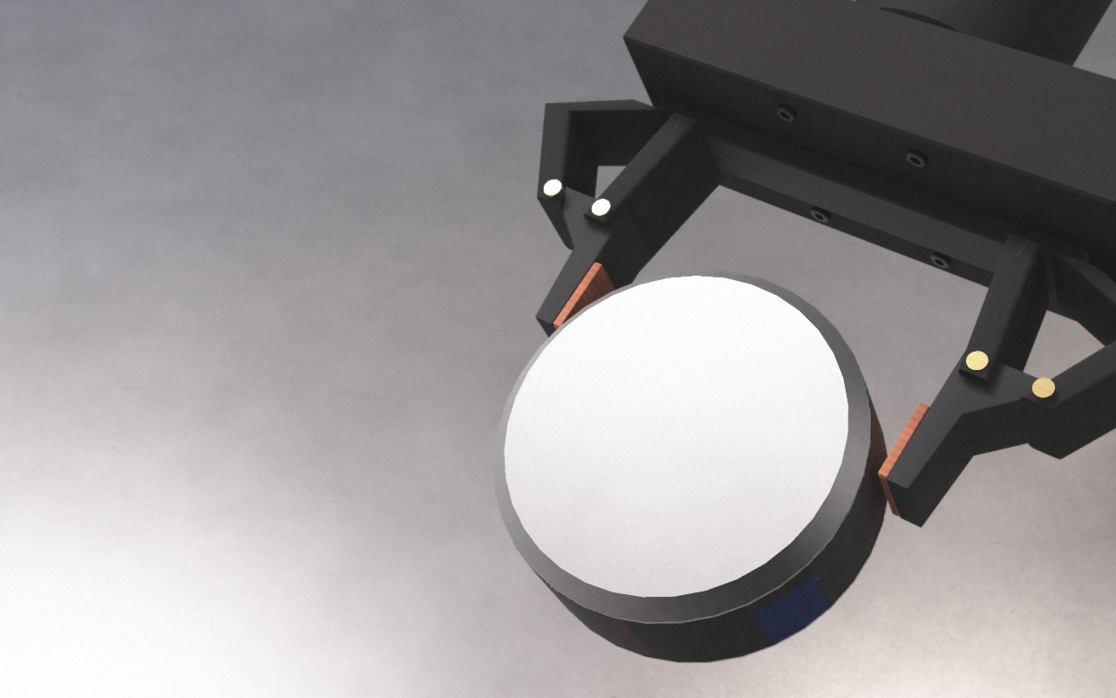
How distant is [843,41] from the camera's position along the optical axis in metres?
0.38

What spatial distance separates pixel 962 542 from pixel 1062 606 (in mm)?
52

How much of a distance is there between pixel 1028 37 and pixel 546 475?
0.15 metres

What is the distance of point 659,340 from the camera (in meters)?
0.37

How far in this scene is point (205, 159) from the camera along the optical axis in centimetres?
91.6

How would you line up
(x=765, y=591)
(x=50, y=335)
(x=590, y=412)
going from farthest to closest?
(x=50, y=335) > (x=590, y=412) > (x=765, y=591)

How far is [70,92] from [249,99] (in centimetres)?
10.3

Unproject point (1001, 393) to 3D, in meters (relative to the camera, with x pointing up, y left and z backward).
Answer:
(-0.009, -0.093, -0.343)

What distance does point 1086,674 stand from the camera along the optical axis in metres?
0.70

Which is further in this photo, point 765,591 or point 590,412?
point 590,412

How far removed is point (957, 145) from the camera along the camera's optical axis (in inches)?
13.93

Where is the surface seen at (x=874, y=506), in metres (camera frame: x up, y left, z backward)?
(-0.034, -0.068, -0.354)

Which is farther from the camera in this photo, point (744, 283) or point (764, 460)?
point (744, 283)

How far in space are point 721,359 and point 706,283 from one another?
0.02 metres

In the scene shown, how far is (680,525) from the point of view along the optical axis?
0.34 metres

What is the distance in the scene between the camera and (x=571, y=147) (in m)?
0.41

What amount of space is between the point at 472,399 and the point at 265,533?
0.12 m

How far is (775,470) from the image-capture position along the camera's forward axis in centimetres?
34.3

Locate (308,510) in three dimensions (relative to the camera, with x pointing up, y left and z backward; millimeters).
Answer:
(-73, 113, -741)

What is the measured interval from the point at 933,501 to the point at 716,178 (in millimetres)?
107

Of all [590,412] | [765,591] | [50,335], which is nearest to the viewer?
[765,591]

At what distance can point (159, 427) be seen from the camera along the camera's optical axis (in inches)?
30.36

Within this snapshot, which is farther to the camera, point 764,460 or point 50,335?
point 50,335
